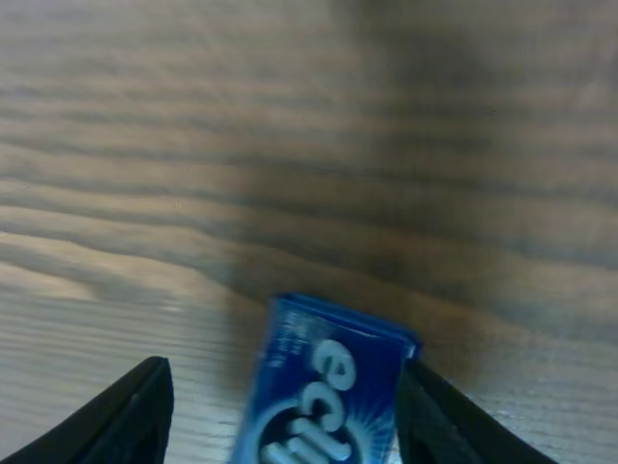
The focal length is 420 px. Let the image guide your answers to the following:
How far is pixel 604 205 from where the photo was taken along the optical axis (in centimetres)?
11.6

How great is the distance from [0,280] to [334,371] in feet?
0.422

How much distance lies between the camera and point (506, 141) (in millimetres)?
120

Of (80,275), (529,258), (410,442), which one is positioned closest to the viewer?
(410,442)

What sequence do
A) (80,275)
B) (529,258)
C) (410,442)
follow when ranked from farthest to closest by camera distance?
(80,275), (529,258), (410,442)

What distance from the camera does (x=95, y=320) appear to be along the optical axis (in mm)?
138

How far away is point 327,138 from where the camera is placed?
0.422 ft

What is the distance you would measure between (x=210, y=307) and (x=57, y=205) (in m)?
0.068

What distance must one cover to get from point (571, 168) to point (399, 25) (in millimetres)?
63

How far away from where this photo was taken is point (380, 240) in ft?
0.408

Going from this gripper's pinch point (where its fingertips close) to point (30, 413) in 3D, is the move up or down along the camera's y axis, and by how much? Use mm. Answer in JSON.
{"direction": "down", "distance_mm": 31}

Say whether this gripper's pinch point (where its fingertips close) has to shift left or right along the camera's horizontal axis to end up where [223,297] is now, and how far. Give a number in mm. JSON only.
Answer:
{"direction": "left", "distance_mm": 20}

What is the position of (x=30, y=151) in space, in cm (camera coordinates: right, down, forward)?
(-10.2, -3.0, 14.5)

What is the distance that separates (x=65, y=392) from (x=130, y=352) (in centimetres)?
3.0

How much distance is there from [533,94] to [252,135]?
0.082 metres

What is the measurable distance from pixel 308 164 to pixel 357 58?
0.035 metres

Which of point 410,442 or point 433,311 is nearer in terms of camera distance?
point 410,442

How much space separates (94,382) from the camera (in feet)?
0.449

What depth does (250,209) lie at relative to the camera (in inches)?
5.16

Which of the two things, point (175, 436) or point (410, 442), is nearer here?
point (410, 442)

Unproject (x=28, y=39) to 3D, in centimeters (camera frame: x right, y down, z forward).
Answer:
(-10.5, -7.2, 14.8)

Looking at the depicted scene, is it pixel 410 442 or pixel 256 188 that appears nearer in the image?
pixel 410 442

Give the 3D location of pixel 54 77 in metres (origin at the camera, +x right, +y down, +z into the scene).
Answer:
(-0.093, -0.056, 0.146)

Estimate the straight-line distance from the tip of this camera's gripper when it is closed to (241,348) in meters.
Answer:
0.037

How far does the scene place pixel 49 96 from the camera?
14.5 cm

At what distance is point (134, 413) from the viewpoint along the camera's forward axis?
0.237 feet

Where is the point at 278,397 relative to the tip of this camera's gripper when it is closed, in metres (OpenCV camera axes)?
(0.000, 0.007, 0.007)
